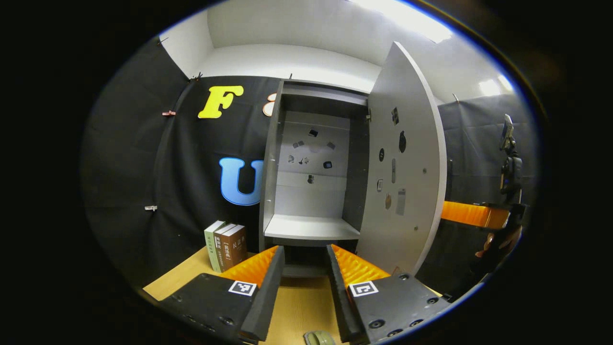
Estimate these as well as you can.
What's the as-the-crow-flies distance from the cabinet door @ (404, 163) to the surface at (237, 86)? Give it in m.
Between the cabinet door @ (404, 163) and the surface at (237, 86), the distance is 1.105 m.
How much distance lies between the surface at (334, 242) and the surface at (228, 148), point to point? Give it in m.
In the real scene, the surface at (334, 242) and the surface at (228, 148) are separated by 0.853 m, point to point.
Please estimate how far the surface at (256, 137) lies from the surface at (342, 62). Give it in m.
distance from the surface at (256, 137) to the surface at (342, 62) is roughly 1.111 m
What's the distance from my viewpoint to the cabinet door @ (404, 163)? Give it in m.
The z-distance from the camera to the cabinet door @ (404, 163) is 0.314 m.
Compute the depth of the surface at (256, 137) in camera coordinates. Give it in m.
Seen from the camera, the surface at (256, 137) lies at a depth of 0.881 m.
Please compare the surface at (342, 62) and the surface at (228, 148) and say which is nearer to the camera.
Measured from the camera, the closer of the surface at (342, 62) and the surface at (228, 148) is the surface at (228, 148).
